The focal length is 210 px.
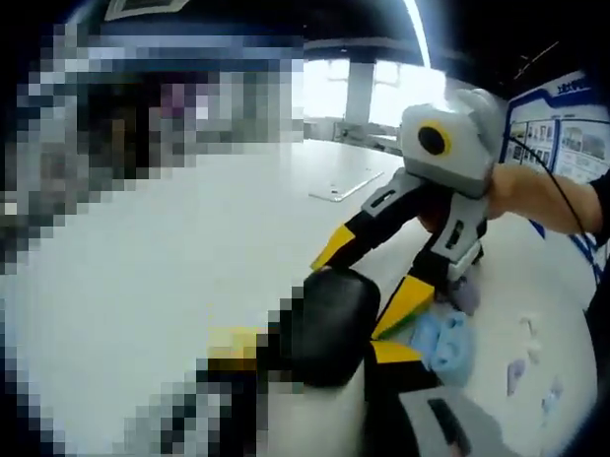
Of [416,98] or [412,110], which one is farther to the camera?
[416,98]

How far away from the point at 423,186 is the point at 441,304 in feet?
0.347

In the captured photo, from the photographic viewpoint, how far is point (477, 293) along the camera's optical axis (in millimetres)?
141

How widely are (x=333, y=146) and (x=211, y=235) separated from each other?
0.742 metres

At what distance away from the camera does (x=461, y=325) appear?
0.105 meters

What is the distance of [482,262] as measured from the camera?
7.81 inches

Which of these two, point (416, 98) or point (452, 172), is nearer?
point (452, 172)

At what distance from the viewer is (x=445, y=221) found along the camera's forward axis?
0.413 feet

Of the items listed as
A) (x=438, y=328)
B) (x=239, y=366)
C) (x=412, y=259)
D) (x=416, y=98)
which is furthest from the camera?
(x=416, y=98)

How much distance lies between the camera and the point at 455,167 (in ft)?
0.374

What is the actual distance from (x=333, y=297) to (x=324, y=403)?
65mm

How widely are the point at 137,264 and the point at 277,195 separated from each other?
8.97 inches

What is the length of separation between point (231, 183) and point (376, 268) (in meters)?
0.307

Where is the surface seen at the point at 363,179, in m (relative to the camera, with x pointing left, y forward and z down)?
(-0.125, 0.433, -0.107)

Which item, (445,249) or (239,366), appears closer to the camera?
(239,366)

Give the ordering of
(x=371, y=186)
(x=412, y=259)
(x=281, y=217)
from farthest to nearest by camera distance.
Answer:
1. (x=371, y=186)
2. (x=281, y=217)
3. (x=412, y=259)

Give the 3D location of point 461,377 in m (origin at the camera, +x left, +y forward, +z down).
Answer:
(-0.101, 0.079, 0.096)

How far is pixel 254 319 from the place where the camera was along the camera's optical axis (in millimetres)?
134

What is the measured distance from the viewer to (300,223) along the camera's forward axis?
0.837 ft

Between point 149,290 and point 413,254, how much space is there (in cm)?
27.3

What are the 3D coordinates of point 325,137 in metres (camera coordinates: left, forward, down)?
(-0.439, 4.294, -2.029)

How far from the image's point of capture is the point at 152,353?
0.312 ft

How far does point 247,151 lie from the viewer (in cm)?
67.2
